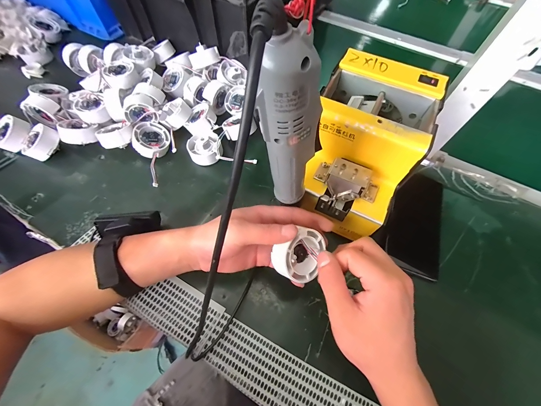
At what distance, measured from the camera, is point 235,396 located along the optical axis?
418 mm

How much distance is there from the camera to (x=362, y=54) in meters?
0.293

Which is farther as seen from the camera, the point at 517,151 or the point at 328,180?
the point at 517,151

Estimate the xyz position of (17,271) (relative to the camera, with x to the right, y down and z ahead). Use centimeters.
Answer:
(-26.6, 7.2, 25.2)

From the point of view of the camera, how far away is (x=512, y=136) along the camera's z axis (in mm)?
588

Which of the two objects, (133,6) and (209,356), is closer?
(209,356)

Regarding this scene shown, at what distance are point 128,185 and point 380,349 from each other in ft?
1.273

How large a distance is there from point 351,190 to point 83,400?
1173 millimetres

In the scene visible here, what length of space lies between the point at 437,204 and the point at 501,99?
1.503ft

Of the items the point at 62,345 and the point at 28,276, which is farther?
the point at 62,345

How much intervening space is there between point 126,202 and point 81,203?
0.212 feet

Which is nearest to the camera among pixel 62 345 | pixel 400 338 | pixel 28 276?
pixel 400 338

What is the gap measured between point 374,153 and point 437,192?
182mm

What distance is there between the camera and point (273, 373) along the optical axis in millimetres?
265

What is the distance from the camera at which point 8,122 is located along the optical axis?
0.386m

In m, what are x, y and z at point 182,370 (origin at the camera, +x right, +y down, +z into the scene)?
(-0.157, 0.300, 0.429)

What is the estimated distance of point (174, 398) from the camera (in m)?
0.389

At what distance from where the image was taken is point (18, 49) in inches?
20.13

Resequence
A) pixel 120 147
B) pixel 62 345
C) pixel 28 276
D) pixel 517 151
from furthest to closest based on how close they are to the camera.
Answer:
pixel 62 345, pixel 517 151, pixel 120 147, pixel 28 276

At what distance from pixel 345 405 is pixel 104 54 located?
67.4 centimetres

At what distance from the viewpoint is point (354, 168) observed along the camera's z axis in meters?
0.268

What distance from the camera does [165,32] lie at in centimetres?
48.9

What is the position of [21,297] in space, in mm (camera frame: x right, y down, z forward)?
(-244, 93, 235)
